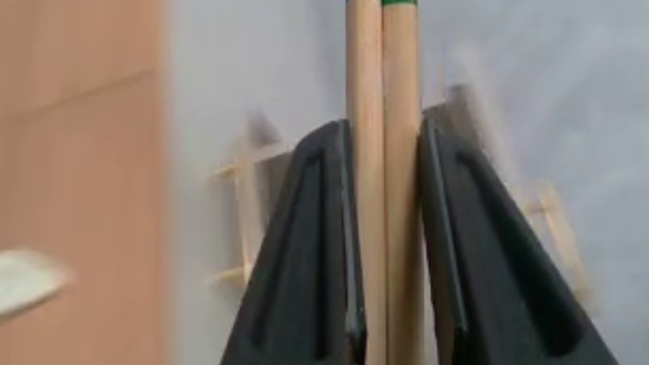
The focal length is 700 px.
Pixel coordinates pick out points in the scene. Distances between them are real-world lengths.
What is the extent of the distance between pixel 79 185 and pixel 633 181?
93.2 centimetres

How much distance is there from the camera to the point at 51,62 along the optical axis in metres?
0.449

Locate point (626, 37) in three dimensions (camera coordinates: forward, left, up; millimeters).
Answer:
(1153, -509, 245)

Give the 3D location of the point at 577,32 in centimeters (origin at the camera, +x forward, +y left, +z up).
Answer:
(117.6, -43.4, 25.6)

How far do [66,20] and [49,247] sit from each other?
0.184 m

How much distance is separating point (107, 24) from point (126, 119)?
0.305 ft

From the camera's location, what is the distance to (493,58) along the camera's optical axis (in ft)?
3.917

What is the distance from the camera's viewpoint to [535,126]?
1.134 m

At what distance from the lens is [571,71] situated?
115.3cm

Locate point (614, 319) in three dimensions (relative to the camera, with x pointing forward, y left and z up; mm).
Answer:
(1022, -433, -205)

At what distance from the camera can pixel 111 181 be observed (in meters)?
0.369

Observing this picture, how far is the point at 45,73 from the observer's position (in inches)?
17.50

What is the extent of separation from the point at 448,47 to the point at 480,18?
0.082 meters

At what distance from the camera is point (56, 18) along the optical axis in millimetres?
476

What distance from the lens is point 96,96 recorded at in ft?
1.353

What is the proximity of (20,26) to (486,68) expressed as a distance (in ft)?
2.826

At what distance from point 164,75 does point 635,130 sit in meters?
0.914

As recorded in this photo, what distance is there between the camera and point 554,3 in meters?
1.204
